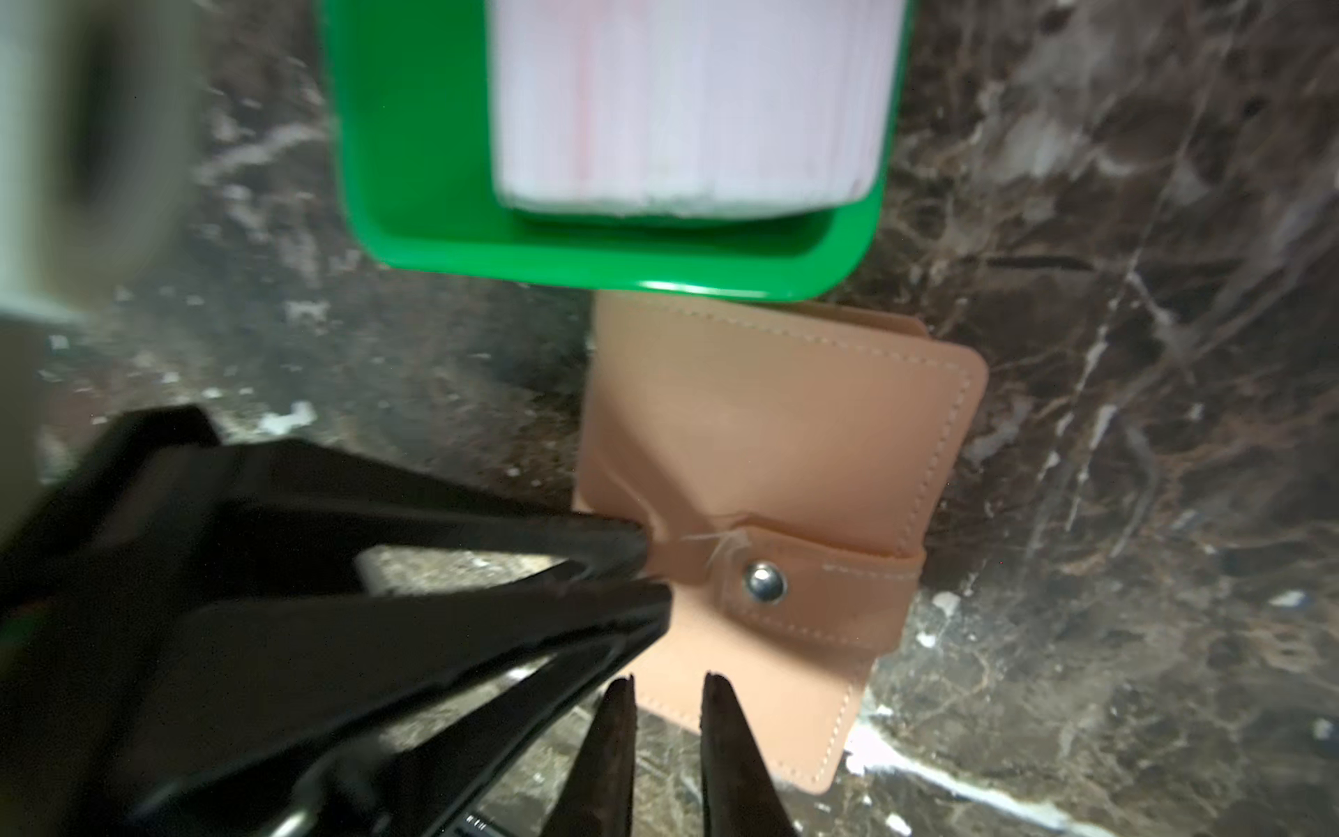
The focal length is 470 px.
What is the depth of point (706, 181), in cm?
6.3
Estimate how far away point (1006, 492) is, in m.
0.100
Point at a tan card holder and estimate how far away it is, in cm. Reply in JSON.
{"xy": [774, 428], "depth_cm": 9.9}
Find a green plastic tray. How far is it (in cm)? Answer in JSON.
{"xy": [406, 50], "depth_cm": 8.5}
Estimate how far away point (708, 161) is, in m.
0.062
